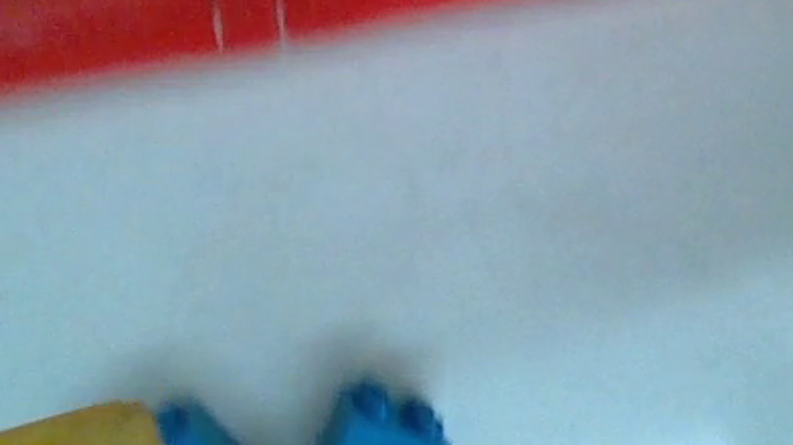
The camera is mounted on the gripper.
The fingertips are 17 centimeters off the table.
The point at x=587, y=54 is 0 centimeters above the table.
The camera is 26 centimeters above the table.
